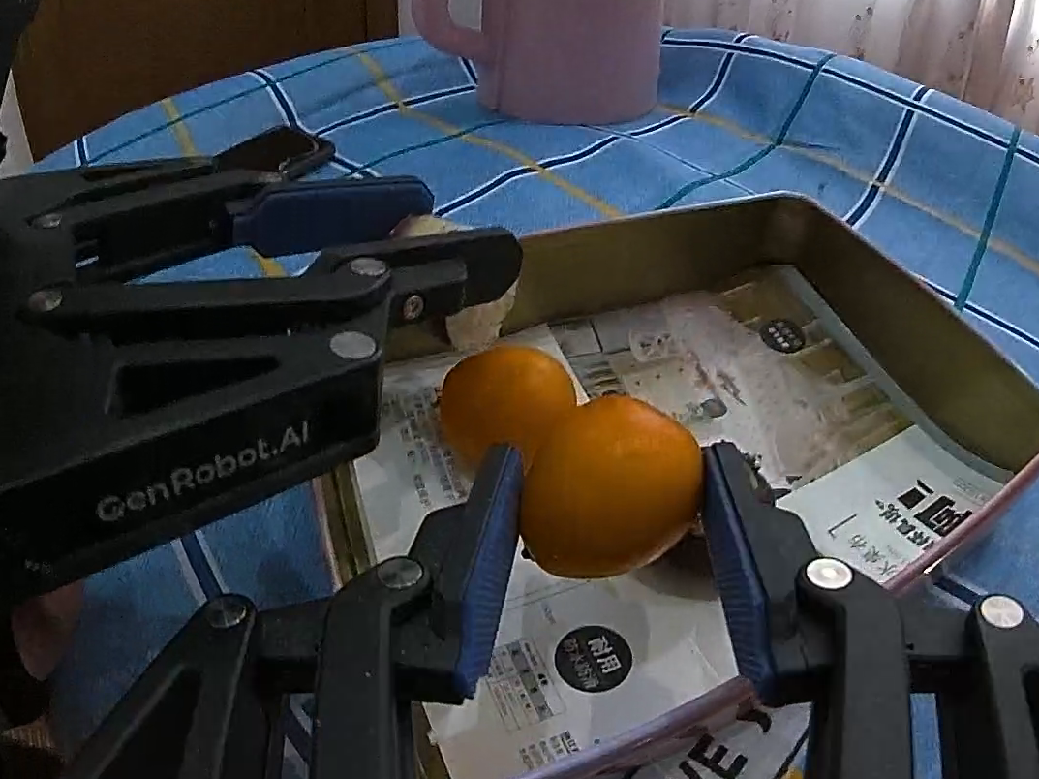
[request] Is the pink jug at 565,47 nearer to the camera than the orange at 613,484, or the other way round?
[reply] the orange
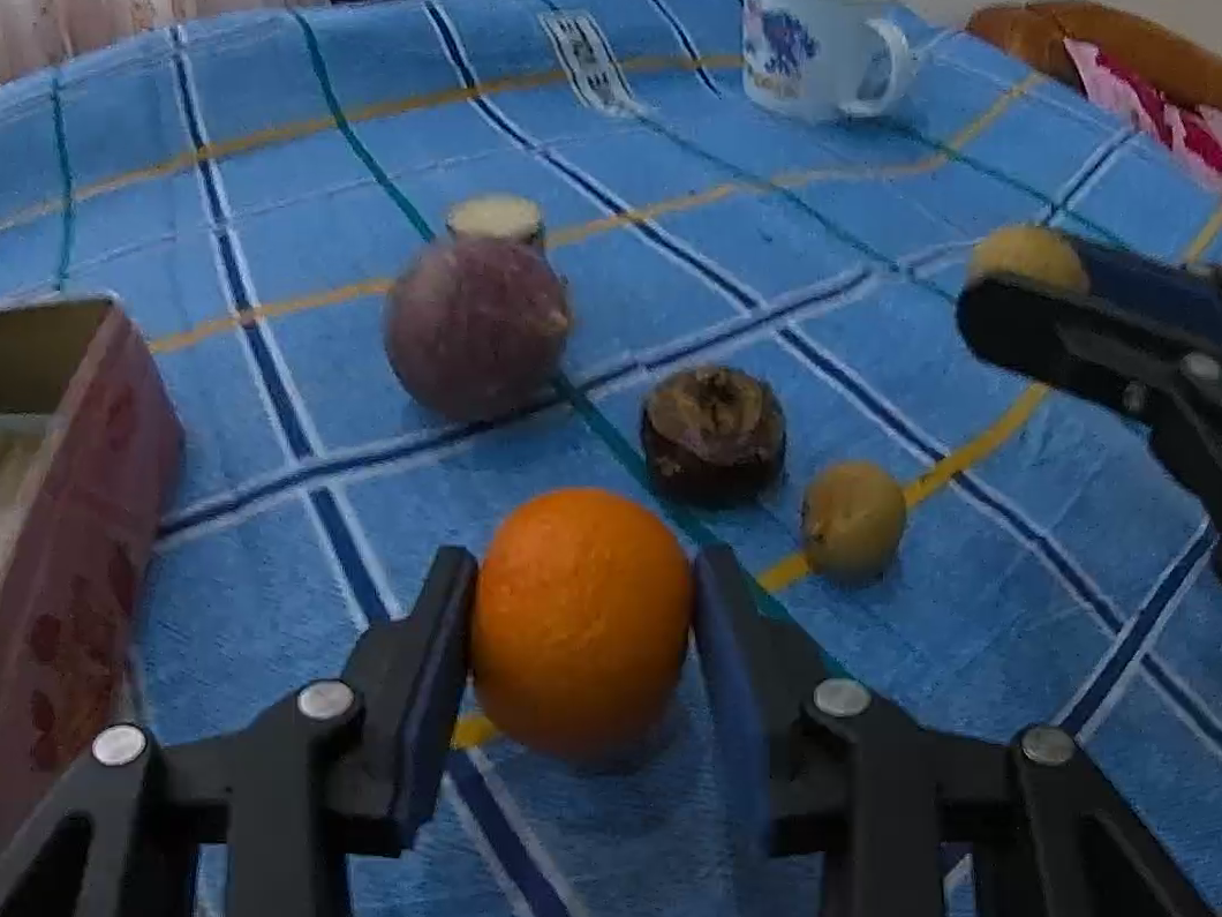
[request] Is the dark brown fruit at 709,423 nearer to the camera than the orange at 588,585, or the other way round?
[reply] the orange
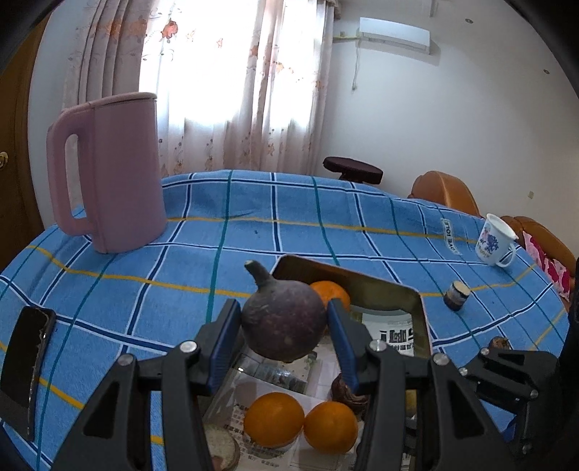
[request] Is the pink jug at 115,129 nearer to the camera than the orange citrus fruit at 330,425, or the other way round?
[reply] the orange citrus fruit
